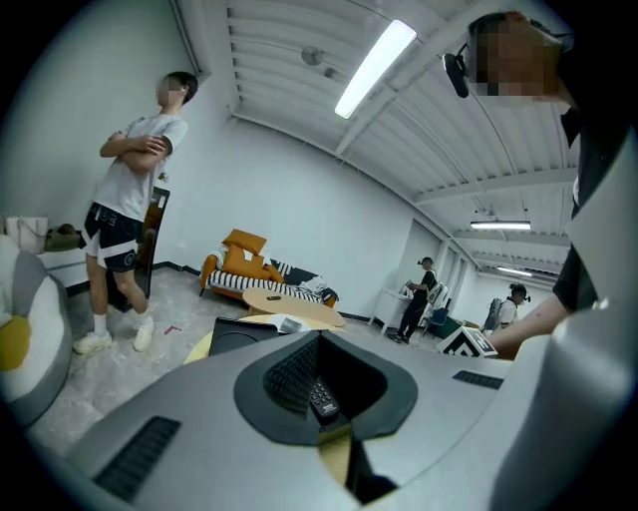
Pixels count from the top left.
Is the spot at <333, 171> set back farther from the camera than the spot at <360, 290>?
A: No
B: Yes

A: No

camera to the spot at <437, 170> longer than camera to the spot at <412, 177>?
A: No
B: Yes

A: No

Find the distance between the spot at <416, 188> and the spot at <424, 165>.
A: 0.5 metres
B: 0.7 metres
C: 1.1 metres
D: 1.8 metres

B: 0.7 metres

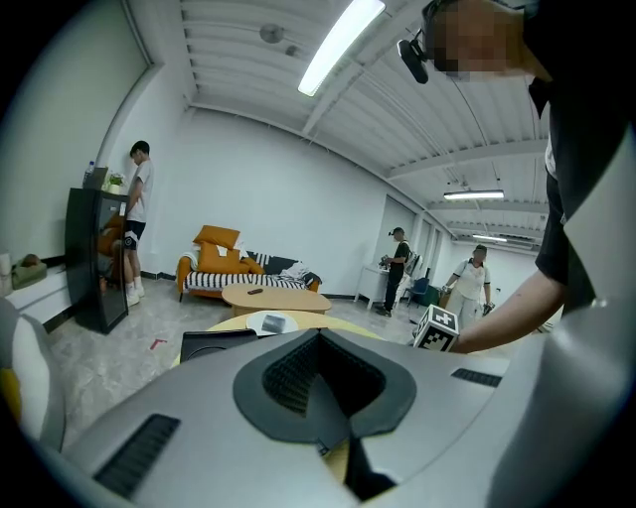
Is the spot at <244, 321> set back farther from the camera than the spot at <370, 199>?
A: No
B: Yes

A: No

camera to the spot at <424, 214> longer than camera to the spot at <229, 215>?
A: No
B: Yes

B: Yes

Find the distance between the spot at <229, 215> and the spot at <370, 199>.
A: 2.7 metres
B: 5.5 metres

A: 2.7 metres

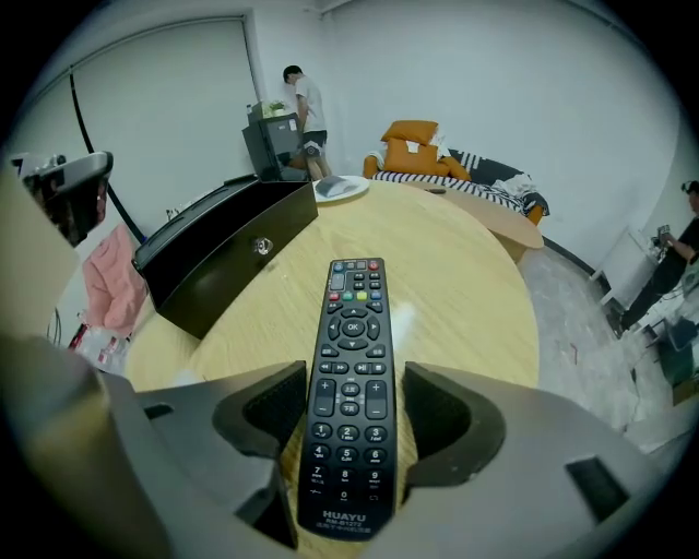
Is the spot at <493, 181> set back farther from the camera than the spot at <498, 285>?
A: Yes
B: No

A: Yes

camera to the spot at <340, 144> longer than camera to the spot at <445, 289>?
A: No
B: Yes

B: Yes

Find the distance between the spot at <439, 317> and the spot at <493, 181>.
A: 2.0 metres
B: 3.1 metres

A: 2.0 metres

